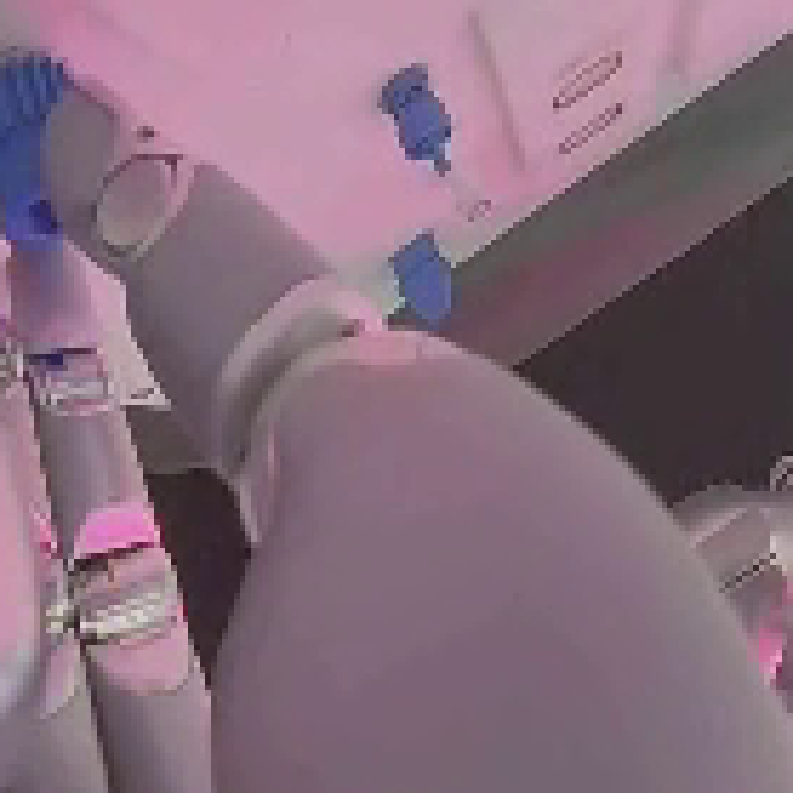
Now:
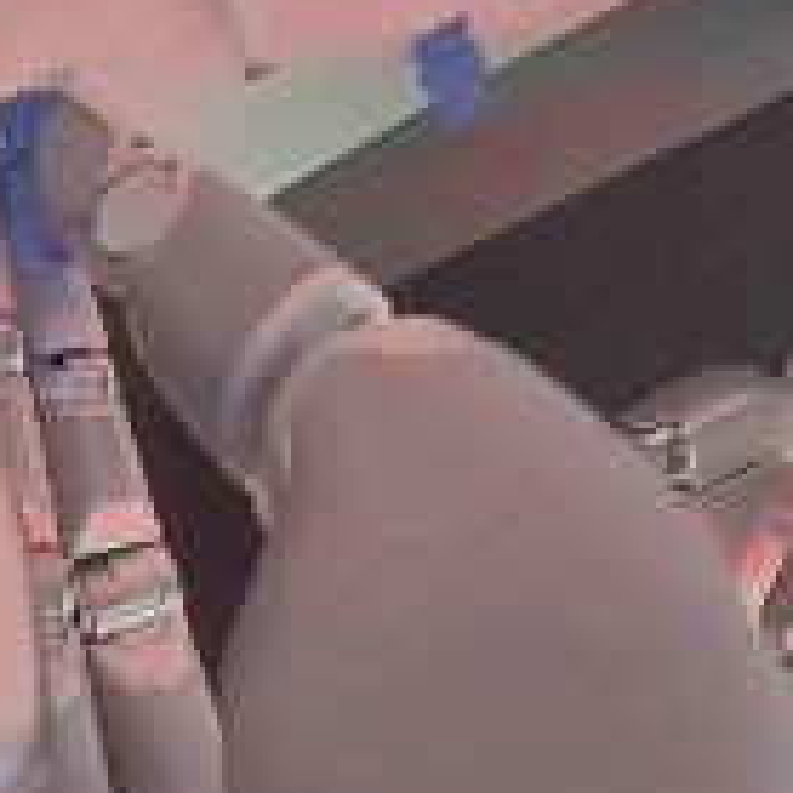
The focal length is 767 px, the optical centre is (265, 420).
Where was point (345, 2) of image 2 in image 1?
[324, 249]
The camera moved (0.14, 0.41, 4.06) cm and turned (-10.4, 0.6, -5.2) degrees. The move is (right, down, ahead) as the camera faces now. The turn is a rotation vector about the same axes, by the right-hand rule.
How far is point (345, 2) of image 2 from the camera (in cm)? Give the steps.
Match in image 1: (324, 249)
Lens distortion: too large to triangulate
Depth ≈ 20.1 cm
